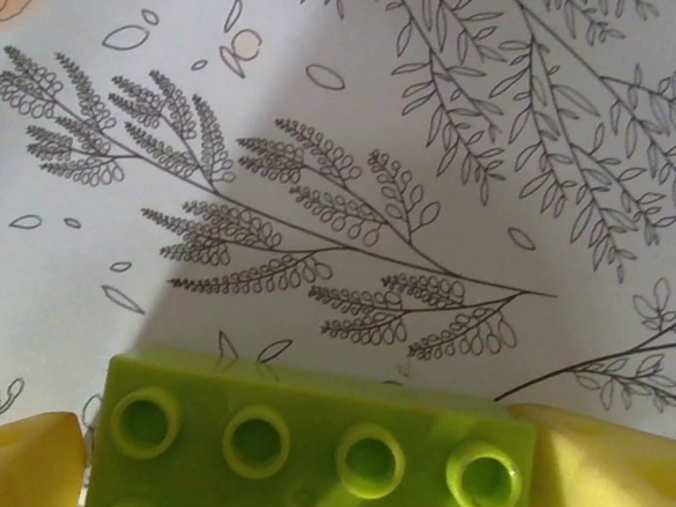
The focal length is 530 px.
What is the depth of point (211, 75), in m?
0.10
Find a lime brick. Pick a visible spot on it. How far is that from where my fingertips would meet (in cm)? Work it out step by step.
Where the fingertips would meet: pixel (293, 434), depth ≈ 9.4 cm
Lime brick: pixel (304, 444), depth ≈ 7.5 cm
Forward = object depth - fingertip depth = 7.5 - 9.4 = -1.9 cm
Right of the fingertips ≈ 0.1 cm
Down from the fingertips ≈ -0.5 cm
Total distance = √(forward² + right² + down²) = √((-1.9)² + 0.1² + (-0.5)²) = 2.0 cm
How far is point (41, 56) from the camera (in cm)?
10.3
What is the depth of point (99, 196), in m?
0.10
